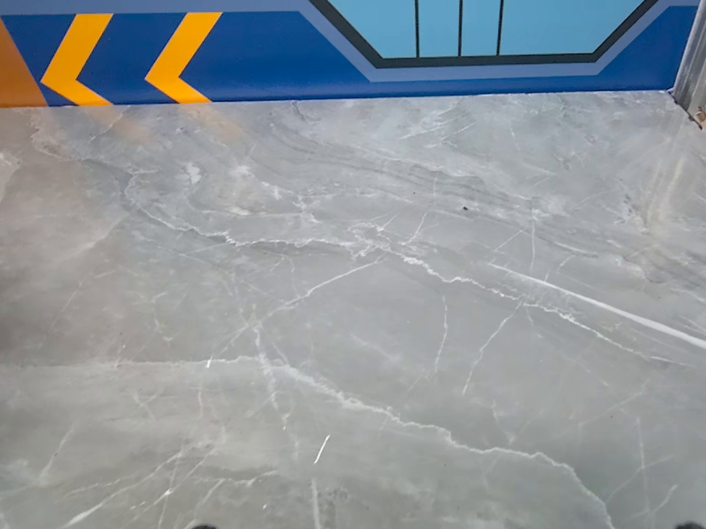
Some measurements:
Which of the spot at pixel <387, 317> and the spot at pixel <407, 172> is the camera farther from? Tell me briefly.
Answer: The spot at pixel <407, 172>.
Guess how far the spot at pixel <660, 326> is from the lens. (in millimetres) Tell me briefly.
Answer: About 214 millimetres.
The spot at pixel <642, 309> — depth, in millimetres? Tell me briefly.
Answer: 223 millimetres.
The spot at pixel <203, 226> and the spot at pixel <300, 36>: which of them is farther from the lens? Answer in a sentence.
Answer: The spot at pixel <300, 36> is the more distant one.
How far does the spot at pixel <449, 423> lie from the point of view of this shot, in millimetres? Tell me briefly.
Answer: 199 millimetres or so.
